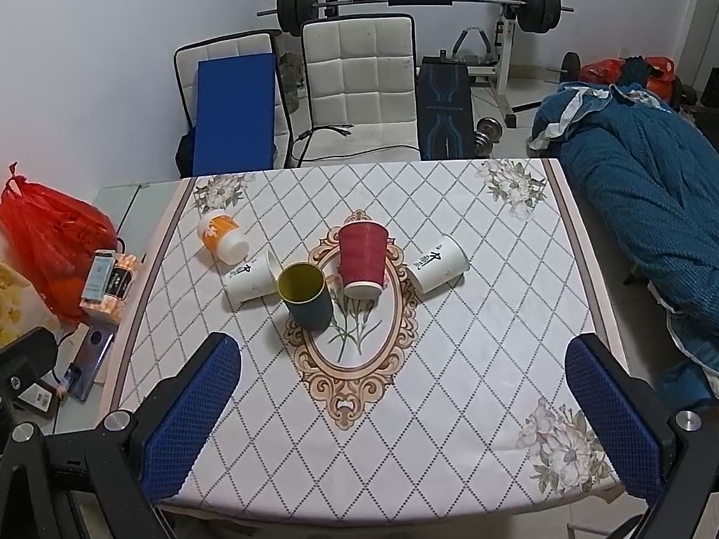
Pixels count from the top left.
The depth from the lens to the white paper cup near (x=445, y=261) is 63.3 cm.
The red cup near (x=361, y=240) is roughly 7.4 cm across.
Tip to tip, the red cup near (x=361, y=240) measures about 12.9 cm.
